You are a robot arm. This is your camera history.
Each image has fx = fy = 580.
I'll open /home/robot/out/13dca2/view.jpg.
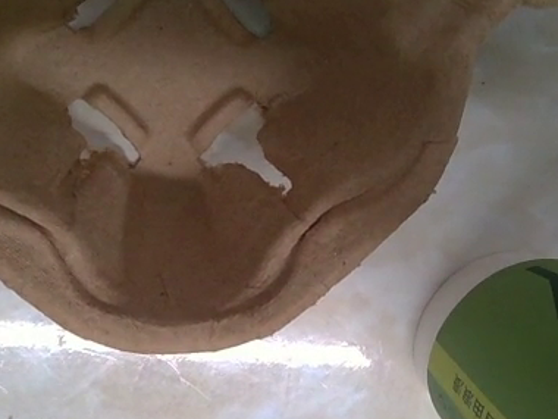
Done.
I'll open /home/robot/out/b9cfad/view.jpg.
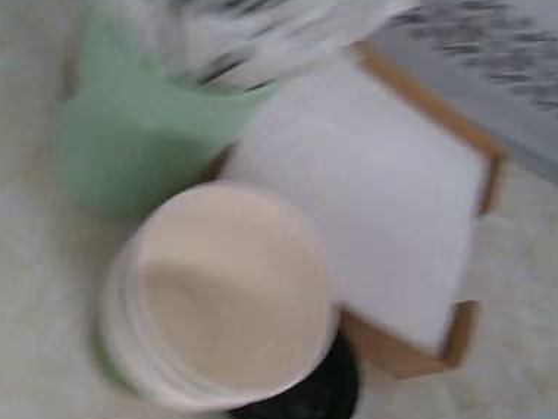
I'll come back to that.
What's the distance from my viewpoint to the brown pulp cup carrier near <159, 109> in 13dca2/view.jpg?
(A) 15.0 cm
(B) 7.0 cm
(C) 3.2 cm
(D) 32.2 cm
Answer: A
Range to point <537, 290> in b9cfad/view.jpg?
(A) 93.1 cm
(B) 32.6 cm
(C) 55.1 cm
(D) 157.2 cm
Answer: C
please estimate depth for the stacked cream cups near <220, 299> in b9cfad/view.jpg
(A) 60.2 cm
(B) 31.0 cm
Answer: B
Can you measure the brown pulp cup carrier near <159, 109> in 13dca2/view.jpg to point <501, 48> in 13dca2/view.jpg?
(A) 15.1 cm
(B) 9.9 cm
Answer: B
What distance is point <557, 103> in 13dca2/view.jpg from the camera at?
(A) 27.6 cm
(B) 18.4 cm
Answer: B
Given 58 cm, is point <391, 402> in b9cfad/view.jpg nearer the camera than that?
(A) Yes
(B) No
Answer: A
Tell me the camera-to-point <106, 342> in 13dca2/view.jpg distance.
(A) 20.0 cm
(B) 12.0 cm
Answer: B
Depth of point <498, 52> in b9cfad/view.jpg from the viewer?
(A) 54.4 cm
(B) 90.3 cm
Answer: A
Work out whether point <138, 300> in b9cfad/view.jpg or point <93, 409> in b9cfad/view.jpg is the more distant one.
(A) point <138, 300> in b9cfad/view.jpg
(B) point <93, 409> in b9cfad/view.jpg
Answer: B
